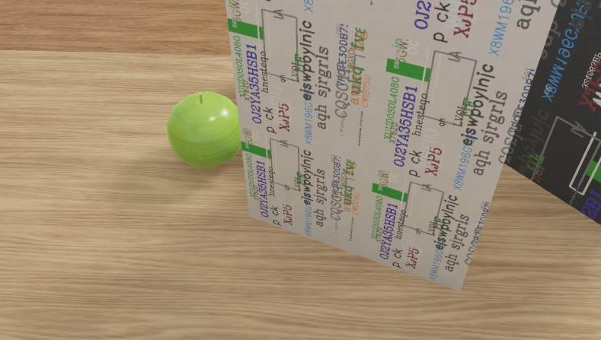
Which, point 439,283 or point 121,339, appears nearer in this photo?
point 121,339

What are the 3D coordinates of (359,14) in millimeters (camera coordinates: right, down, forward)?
(34, -90, 340)

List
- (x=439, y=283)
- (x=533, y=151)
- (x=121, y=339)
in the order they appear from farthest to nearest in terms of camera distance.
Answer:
1. (x=533, y=151)
2. (x=439, y=283)
3. (x=121, y=339)

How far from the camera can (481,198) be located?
1.302ft

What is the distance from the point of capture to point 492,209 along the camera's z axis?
1.757 ft

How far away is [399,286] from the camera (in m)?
0.480

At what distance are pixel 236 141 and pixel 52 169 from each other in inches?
7.31

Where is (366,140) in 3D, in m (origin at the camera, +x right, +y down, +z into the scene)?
(0.045, -0.020, 0.406)

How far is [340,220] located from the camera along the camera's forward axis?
47.9cm

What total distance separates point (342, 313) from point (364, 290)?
28mm

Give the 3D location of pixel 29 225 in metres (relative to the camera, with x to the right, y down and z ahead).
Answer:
(-0.241, 0.049, 0.527)

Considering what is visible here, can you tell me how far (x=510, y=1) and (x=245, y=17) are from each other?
0.162 meters

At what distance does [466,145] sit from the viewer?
372mm

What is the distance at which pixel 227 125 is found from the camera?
21.06 inches

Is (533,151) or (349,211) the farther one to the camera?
(533,151)

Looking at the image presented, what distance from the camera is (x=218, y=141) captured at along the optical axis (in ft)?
1.745

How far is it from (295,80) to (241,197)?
0.598 ft

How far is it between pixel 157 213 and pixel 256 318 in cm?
14.3

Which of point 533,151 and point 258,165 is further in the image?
point 533,151

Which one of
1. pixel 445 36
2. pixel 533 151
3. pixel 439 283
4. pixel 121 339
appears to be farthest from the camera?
pixel 533 151

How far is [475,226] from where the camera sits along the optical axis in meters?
0.417

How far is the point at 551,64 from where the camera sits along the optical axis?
1.576ft

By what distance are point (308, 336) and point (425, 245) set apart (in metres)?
0.113
